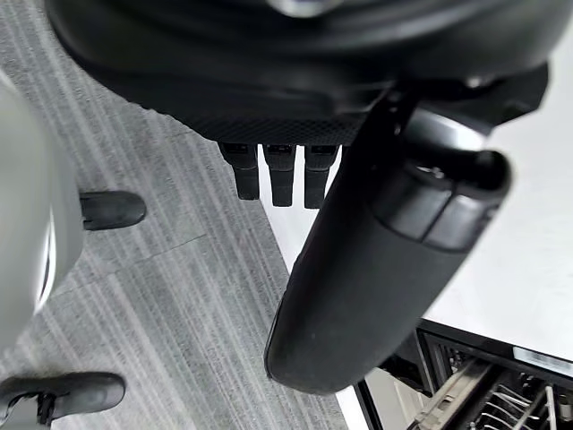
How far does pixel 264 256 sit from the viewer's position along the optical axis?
2.110ft

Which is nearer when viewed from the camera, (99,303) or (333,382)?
(333,382)

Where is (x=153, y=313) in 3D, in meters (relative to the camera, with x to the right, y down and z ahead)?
(-0.292, 0.171, 0.532)

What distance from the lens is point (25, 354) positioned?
43.8cm

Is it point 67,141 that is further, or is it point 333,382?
point 67,141

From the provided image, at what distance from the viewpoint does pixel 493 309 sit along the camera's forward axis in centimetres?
27.5

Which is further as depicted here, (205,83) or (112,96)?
(112,96)

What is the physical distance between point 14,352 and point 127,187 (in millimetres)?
332

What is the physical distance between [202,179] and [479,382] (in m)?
0.568

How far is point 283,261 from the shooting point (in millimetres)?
668

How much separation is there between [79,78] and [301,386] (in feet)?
2.147

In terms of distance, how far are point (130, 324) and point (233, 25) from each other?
609 millimetres

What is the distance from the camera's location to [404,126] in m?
0.042

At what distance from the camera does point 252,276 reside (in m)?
0.629

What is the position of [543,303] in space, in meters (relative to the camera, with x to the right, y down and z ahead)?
(0.214, 0.066, 0.232)

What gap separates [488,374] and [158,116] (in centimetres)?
67.2

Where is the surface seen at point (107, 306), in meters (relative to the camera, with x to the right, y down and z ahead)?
(-0.359, 0.146, 0.497)

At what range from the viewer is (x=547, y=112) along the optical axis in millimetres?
182

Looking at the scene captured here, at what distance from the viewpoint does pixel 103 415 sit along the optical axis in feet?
1.604

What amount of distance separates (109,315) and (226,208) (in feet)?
0.993

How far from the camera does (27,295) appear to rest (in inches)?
7.33
